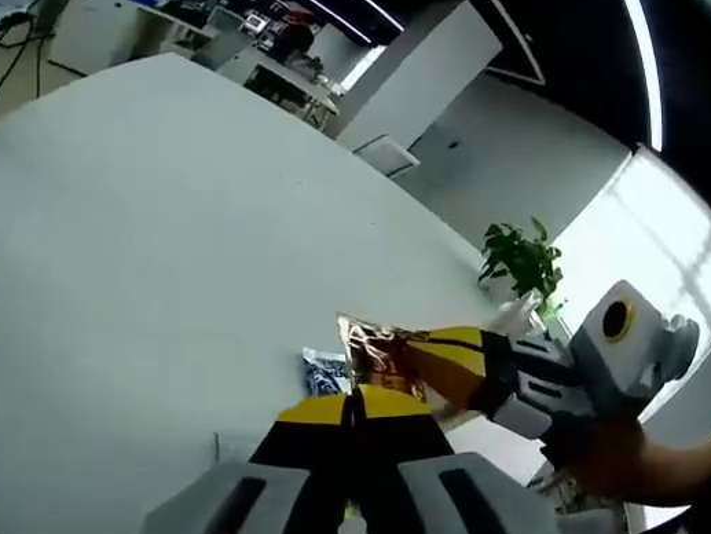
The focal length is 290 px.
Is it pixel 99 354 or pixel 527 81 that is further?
pixel 527 81

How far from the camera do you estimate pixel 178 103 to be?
0.417 metres

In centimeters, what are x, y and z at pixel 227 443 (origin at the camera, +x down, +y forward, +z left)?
(12.0, 15.5, 8.3)

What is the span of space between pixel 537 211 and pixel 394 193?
79.44 inches

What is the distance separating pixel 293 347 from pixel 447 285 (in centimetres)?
55.9

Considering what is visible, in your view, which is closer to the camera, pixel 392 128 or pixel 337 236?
pixel 337 236

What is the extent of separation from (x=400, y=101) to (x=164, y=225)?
2890 millimetres

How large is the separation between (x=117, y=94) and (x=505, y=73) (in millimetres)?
4087

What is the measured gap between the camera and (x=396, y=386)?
14.1cm

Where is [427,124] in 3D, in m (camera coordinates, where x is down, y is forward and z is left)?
(-1.526, 2.807, -0.791)

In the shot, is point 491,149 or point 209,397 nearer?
point 209,397

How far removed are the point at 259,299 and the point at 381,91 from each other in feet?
9.134

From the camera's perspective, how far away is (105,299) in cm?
15.2

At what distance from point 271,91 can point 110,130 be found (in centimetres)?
302.5

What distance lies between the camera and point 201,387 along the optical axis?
0.560ft

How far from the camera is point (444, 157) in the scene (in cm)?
327.0

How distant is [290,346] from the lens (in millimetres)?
258

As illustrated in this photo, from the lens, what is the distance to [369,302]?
0.409m

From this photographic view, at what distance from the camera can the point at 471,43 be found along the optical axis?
2.160 metres

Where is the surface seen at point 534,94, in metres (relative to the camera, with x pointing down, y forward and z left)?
(-2.001, 2.505, -2.164)

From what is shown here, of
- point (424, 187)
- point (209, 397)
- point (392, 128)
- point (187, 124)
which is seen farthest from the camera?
point (424, 187)

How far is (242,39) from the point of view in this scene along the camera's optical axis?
136.5 centimetres

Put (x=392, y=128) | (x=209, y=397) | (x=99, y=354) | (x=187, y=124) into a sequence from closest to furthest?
1. (x=99, y=354)
2. (x=209, y=397)
3. (x=187, y=124)
4. (x=392, y=128)
